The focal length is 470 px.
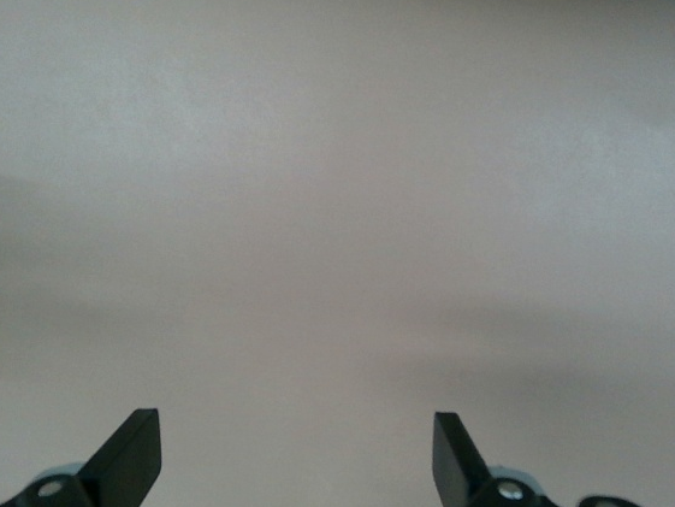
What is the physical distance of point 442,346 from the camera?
56.2 centimetres

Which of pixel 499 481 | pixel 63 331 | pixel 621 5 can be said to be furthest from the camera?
pixel 63 331

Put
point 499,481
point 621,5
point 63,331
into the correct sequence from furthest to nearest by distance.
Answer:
1. point 63,331
2. point 621,5
3. point 499,481

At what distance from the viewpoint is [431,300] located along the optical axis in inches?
21.85

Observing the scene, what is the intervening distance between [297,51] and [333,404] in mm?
418

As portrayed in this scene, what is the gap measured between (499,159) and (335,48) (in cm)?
22.5

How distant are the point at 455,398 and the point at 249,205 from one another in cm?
34.1

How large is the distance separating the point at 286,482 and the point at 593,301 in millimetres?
438

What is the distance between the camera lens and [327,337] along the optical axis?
0.56 metres

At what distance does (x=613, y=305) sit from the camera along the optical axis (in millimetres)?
553

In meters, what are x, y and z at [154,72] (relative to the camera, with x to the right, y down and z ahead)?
(-0.209, -0.206, 0.525)

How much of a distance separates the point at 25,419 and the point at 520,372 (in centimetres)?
62.3

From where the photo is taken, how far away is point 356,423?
0.58 meters

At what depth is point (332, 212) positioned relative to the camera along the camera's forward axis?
21.38 inches

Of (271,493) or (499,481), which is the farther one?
(271,493)

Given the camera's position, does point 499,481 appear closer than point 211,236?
Yes

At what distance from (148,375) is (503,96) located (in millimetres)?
536

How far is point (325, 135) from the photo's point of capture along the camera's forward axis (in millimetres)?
532

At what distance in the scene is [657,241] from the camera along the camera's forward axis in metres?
0.54

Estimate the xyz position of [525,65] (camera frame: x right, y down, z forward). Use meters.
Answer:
(0.209, -0.210, 0.518)

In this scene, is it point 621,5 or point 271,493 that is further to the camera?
point 271,493

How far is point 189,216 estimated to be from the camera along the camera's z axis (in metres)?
0.55

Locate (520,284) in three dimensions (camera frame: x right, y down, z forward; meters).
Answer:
(0.216, 0.037, 0.551)
